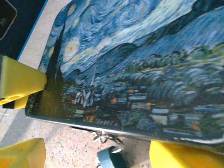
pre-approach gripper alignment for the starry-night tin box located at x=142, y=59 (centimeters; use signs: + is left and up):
(-2.0, 4.7)
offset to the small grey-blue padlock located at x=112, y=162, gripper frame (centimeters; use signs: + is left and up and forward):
(-1.3, -4.6, 2.7)
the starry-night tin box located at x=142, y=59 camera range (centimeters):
7.8
